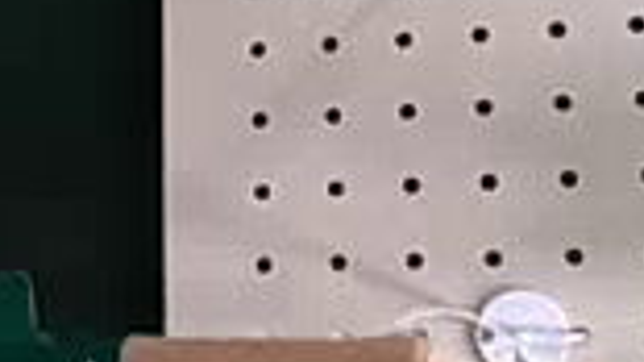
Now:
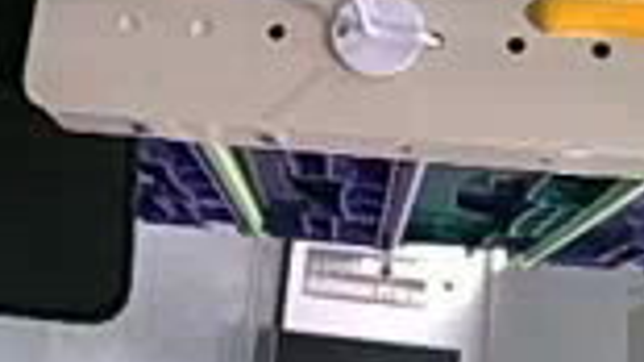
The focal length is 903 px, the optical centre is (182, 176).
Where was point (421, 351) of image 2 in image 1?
hidden
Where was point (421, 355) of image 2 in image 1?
hidden
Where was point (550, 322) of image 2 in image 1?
hidden
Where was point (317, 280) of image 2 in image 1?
hidden
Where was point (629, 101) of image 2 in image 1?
out of view
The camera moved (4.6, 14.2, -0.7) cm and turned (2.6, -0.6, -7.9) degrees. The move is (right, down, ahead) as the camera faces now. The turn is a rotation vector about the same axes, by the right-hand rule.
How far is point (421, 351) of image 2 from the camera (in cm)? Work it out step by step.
Same point in image 1: hidden, so can't triangulate
Depth ~ 494.5 cm
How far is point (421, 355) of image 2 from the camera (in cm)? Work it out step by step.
Same point in image 1: hidden, so can't triangulate
Depth ~ 493.8 cm
